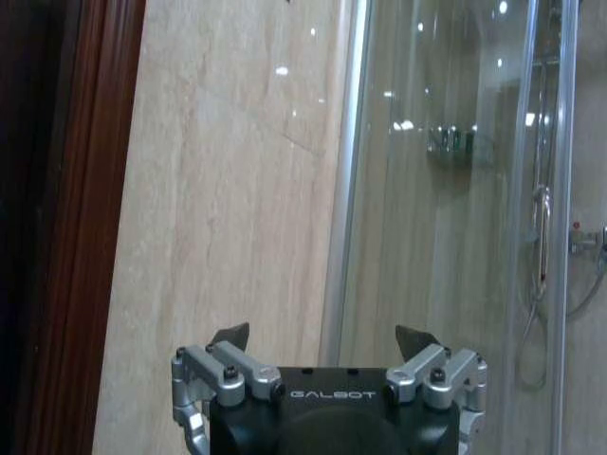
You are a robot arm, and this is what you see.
1. I need to know: is the point at <164, 183> nearer the camera than the point at <577, 362> is?
[A] No
[B] Yes
B
2. I need to know: is the point at <45, 322> nearer the camera than the point at <322, 318> is?
[A] No
[B] Yes
B
3. I need to know: is the point at <153, 245> nearer the camera than the point at <377, 141> is?
[A] No
[B] Yes
B
